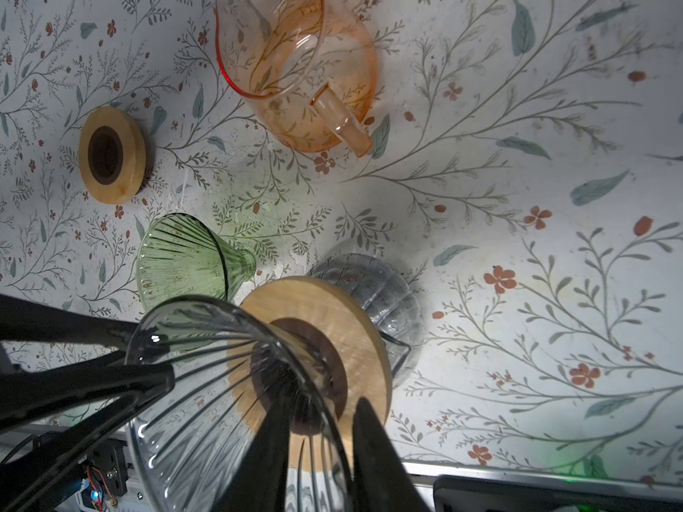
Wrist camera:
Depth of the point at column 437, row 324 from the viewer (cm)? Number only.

23.6

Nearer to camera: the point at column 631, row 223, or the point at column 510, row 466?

point at column 631, row 223

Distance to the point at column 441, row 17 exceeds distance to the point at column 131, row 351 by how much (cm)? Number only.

8.9

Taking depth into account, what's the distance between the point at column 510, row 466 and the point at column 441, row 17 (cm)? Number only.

31.7

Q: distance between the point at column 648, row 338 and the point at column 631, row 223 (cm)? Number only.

6.9

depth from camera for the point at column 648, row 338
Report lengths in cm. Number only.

19.7

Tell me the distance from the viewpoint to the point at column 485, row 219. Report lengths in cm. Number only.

21.8

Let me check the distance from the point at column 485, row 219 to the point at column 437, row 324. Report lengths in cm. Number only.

8.3

